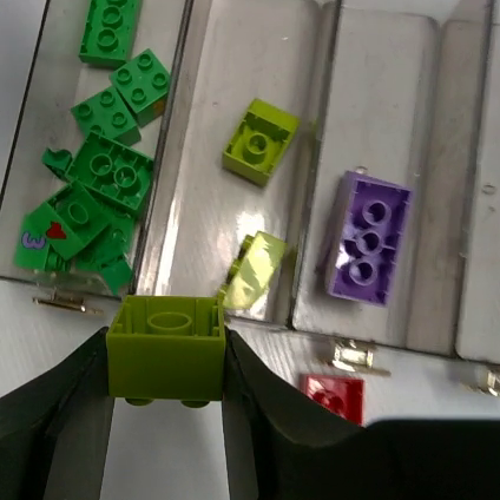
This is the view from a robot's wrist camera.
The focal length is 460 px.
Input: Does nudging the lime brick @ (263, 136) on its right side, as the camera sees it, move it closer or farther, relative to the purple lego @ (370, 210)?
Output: farther
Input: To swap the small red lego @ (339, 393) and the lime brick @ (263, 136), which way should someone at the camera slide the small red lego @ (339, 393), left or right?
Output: left
